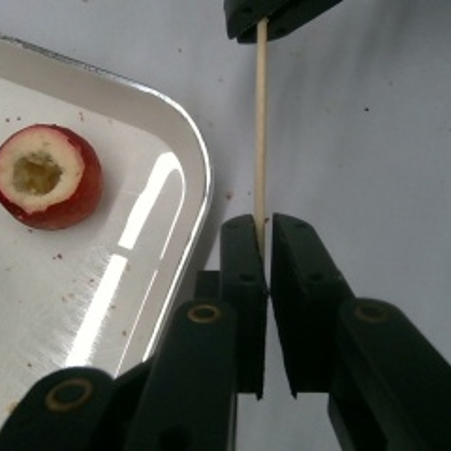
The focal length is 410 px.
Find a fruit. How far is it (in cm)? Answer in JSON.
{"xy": [46, 177], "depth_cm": 11.8}
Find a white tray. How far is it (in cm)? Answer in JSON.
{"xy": [51, 301], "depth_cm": 12.9}
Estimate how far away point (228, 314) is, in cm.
6.7
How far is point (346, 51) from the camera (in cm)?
14.6
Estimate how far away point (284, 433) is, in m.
0.13
